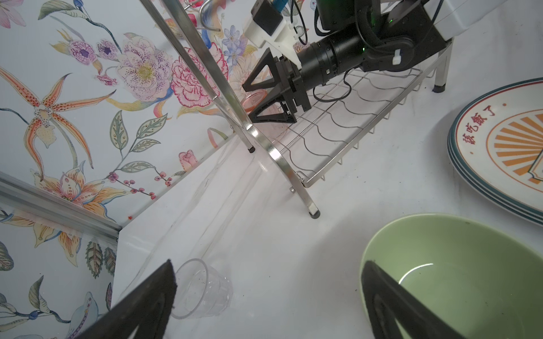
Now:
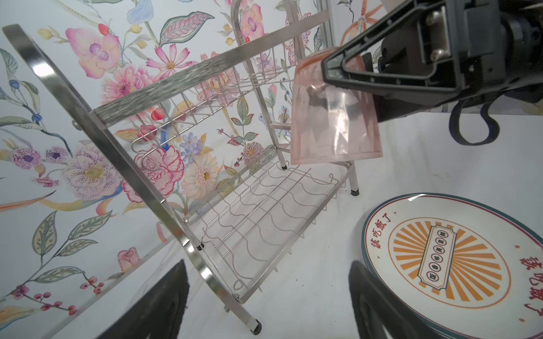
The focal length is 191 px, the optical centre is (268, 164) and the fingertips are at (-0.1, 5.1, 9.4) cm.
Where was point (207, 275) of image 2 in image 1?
[277, 156]
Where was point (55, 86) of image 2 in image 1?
out of view
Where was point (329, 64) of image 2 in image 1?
out of view
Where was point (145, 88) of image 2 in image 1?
out of view
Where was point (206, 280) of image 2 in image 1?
[275, 160]
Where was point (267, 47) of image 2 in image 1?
out of view
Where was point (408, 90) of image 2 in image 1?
out of view
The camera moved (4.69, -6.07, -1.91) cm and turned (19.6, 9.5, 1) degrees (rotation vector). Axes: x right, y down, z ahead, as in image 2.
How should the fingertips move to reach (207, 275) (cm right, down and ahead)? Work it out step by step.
In image 1: (277, 156)
Lens distortion: small, but non-square pixels can throw off triangulation
Depth by eye ≈ 23.2 cm
Right of the camera ≈ -7.4 cm
Down from the camera ≈ 12.6 cm
Offset = (right, down, depth) - fingertips = (-7.4, 12.6, 23.2) - (-0.1, 5.1, 9.4) = (-7.3, 7.5, 13.8) cm
Between the fingers? no
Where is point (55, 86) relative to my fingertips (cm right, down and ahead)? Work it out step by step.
In image 1: out of view, so can't triangulate
Depth by eye ≈ 16.1 cm
Right of the camera ≈ -18.1 cm
Down from the camera ≈ -6.2 cm
Offset = (right, down, depth) - fingertips = (-18.1, -6.2, 16.1) - (-0.1, 5.1, 9.4) = (-18.0, -11.3, 6.7) cm
Between the fingers? no
